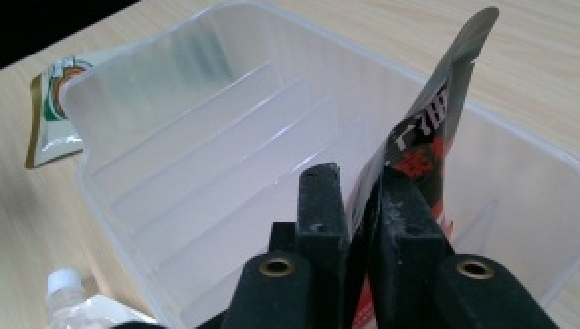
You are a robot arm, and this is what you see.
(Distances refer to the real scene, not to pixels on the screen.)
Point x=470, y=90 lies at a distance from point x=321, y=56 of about fourteen centimetres.
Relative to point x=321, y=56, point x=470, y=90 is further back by eight centimetres.
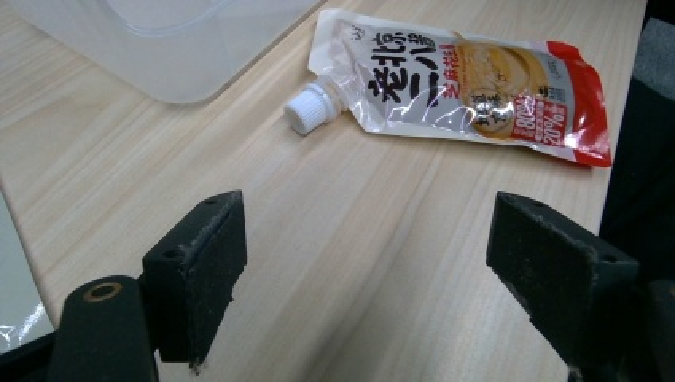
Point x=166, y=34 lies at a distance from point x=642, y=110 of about thirty-eight centimetres.
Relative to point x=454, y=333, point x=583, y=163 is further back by four centimetres.
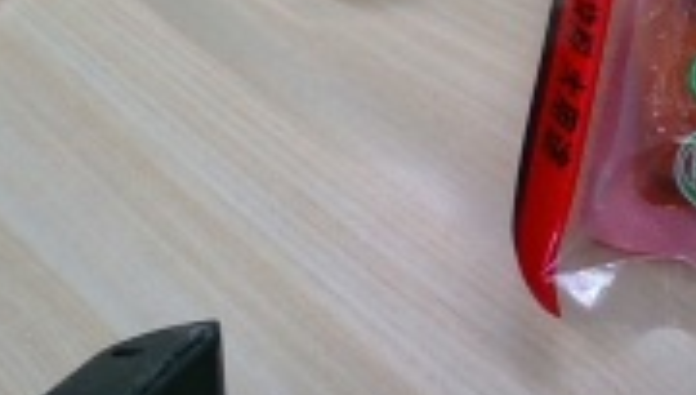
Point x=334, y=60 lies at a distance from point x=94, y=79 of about five centimetres.
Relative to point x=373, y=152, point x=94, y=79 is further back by three centimetres.
